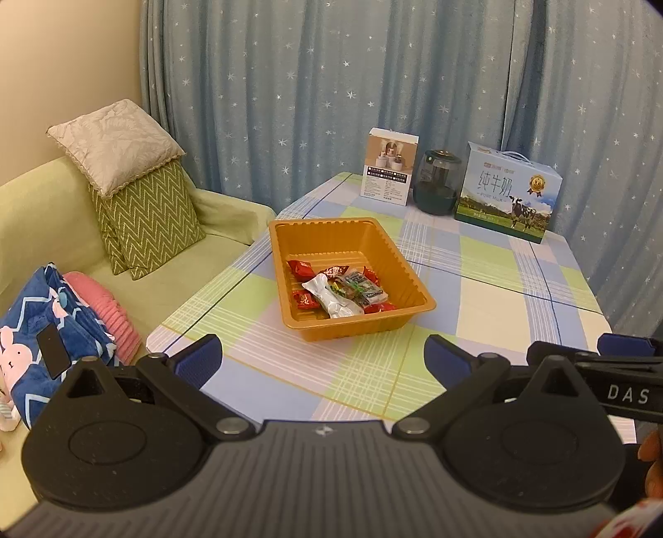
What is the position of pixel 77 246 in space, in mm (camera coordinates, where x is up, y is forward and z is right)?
(60, 894, -927)

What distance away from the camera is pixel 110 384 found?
0.066 meters

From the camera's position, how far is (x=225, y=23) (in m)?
0.920

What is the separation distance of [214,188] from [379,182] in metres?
0.884

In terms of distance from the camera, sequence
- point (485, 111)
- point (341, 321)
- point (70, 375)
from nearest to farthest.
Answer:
point (70, 375) → point (341, 321) → point (485, 111)

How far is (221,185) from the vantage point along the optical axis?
1337mm

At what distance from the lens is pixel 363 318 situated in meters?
0.391

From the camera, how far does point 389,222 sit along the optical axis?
2.454 ft

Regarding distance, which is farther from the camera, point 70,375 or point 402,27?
point 402,27

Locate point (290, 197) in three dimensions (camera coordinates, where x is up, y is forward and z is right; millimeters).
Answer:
(267, 1238, -135)

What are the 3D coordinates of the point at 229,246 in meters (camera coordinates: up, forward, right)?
(0.068, 1.219, -0.384)

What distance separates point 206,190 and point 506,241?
1168 mm

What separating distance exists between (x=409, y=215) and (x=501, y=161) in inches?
11.52

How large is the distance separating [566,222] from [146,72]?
73.73 inches

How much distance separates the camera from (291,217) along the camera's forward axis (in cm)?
72.9

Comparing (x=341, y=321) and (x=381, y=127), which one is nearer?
(x=341, y=321)

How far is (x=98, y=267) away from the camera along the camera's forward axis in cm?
100.3

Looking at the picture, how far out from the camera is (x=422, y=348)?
1.421ft

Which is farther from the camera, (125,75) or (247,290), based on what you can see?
(125,75)

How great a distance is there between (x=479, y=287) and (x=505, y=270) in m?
0.114

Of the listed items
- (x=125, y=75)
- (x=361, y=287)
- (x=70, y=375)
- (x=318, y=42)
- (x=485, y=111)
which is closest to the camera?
(x=70, y=375)

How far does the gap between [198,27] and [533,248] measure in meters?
1.504

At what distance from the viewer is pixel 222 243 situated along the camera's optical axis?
1220 millimetres
